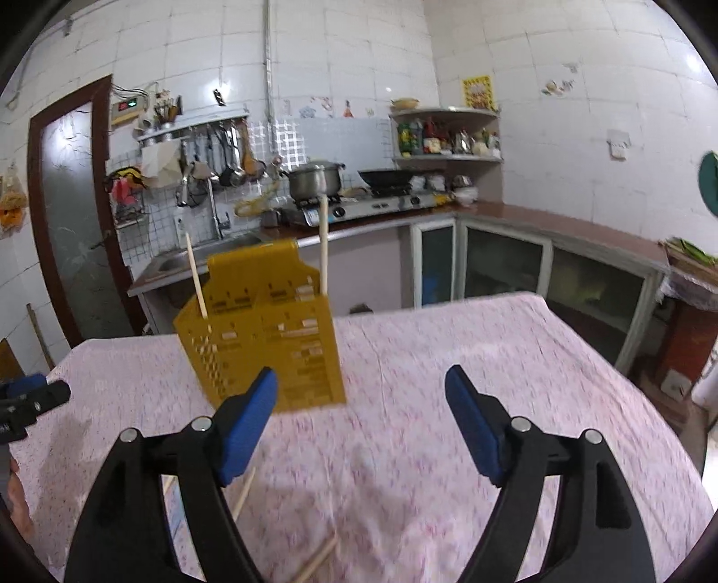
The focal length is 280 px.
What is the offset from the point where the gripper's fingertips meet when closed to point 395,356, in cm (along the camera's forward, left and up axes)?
(22.0, -4.5, -4.4)

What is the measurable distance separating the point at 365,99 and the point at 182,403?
1871 millimetres

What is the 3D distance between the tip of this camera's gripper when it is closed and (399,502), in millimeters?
139

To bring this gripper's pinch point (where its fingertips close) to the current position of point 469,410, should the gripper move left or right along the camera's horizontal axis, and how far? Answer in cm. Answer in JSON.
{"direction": "right", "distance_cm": 3.6}

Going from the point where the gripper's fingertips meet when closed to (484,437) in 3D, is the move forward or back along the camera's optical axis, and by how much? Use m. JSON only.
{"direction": "back", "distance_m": 0.061}

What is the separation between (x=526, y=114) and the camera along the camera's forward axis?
1.23 m

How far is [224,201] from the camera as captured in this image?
4.094 ft

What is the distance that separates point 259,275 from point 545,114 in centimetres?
183.2

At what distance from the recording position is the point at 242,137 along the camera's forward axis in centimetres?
116.3

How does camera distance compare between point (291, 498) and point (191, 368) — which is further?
point (191, 368)

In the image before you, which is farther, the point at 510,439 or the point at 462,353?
the point at 462,353

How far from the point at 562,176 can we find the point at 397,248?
1.14 m

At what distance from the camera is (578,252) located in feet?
2.76

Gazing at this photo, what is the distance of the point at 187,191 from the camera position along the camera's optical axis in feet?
3.02

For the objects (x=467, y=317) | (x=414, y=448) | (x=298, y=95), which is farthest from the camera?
(x=298, y=95)

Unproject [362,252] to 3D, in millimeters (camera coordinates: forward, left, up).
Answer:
(1229, -12, 188)

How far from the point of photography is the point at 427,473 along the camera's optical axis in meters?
0.19

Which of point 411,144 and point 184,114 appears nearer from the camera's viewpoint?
point 184,114

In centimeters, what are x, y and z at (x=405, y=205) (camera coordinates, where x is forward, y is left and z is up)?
(127.3, -21.8, 42.7)

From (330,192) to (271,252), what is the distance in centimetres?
98.7

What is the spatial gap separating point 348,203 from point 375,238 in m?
0.20

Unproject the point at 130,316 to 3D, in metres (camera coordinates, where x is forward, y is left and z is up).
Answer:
(1.173, 1.315, -0.129)

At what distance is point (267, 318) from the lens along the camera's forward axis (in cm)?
23.1

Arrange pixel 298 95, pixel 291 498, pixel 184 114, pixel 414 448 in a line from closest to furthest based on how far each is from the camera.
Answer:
pixel 291 498 → pixel 414 448 → pixel 184 114 → pixel 298 95

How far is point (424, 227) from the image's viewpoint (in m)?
1.29

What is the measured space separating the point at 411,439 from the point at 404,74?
2.20 metres

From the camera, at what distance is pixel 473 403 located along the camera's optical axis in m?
0.08
